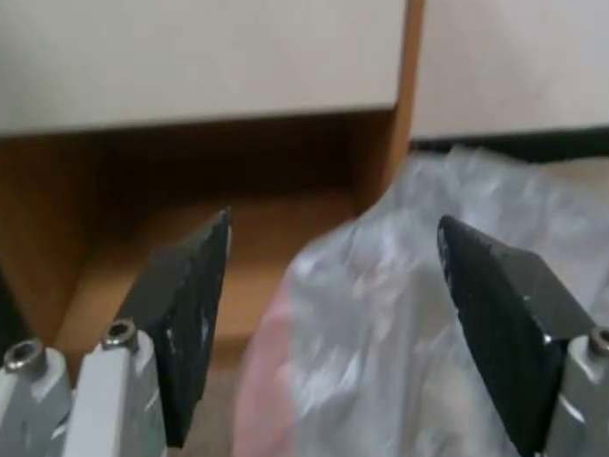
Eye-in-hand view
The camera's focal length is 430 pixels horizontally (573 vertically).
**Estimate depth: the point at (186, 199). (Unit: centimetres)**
62.7 centimetres

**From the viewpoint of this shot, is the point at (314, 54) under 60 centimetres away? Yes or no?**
Yes

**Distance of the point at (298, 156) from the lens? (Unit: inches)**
26.9 inches

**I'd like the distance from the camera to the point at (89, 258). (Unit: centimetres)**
55.8 centimetres

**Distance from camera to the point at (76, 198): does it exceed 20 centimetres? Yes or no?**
Yes

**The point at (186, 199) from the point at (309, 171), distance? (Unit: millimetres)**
189 millimetres

